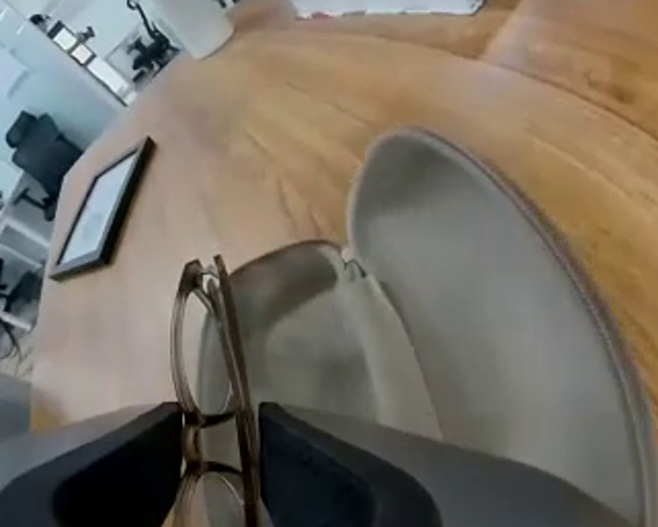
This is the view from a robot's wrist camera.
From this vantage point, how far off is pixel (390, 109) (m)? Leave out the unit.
0.23
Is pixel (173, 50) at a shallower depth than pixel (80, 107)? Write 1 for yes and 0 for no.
0
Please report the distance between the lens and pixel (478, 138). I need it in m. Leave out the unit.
0.19
